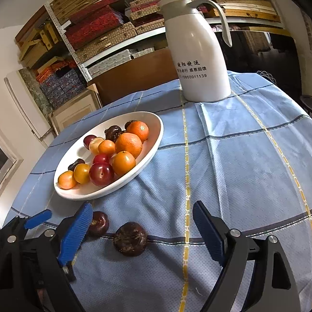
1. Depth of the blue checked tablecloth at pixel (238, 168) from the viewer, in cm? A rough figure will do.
About 18 centimeters
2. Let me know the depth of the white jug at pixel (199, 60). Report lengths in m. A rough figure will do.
About 0.28 meters
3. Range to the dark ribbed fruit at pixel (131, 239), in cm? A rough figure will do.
About 14 centimeters
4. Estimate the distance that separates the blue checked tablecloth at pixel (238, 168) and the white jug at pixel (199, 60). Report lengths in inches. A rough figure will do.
About 10 inches
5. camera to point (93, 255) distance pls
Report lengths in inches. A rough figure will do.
About 6 inches
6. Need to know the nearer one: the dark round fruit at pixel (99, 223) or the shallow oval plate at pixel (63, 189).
The dark round fruit
